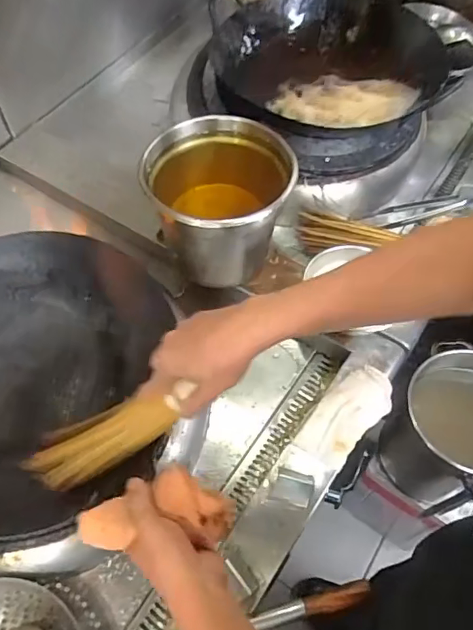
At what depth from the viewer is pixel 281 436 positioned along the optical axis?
817 mm

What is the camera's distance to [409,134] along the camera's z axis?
3.323 ft

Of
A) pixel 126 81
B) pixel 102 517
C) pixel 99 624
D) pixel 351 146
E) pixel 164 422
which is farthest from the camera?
pixel 126 81

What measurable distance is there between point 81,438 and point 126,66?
98.7 cm

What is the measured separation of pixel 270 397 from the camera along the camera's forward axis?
33.25 inches

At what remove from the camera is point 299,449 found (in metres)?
0.736

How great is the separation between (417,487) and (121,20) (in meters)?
1.297

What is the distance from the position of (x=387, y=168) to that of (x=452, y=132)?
306 mm

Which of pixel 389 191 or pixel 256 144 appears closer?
pixel 256 144

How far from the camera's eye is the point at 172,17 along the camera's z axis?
1366 millimetres

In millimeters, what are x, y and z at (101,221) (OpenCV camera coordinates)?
(-269, -177, 981)

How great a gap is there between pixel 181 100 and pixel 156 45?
0.879 feet

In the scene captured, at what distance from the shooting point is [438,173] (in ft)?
3.569

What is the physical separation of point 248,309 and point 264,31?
803mm

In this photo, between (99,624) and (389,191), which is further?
(389,191)

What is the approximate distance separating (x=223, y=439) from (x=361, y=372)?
245 mm

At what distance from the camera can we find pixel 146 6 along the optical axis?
4.266ft

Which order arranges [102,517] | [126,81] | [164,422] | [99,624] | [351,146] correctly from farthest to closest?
[126,81] → [351,146] → [99,624] → [164,422] → [102,517]

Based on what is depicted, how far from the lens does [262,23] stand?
1044 mm

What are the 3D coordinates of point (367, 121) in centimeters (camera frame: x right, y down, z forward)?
(23.1, -34.4, 94.4)

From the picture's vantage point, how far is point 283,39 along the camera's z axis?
1.059 m

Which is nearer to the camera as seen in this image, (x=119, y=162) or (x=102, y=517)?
(x=102, y=517)

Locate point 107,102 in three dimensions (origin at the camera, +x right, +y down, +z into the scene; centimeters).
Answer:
(-29.7, -47.4, 115.1)
